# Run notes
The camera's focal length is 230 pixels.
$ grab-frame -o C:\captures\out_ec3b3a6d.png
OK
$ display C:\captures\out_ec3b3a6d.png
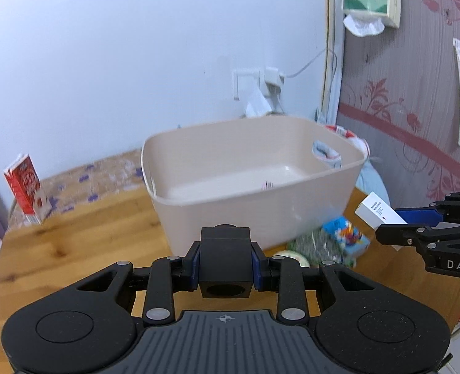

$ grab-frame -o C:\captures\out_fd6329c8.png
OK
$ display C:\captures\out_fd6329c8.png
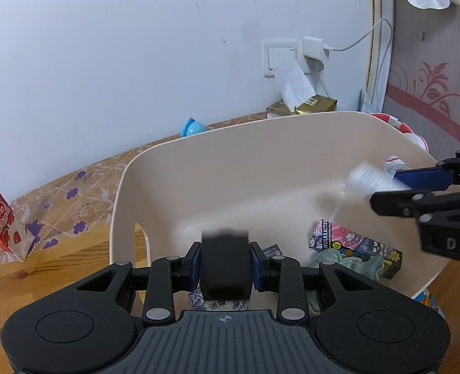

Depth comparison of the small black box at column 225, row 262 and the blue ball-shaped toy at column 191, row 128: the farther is the blue ball-shaped toy.
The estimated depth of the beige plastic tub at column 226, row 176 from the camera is 261 millimeters.
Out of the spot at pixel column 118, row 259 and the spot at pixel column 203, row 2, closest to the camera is the spot at pixel column 118, row 259.
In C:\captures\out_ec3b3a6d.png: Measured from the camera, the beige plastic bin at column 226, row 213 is 226 millimeters away.
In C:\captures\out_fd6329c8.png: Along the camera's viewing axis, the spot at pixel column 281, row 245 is 256 millimeters out.
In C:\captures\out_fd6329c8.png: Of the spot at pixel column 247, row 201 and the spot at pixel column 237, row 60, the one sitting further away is the spot at pixel column 237, row 60.
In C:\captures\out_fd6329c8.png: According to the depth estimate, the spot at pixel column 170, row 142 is 217 millimeters from the camera.
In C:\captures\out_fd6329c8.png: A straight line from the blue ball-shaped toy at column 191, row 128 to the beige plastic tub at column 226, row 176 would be 144 millimeters long.
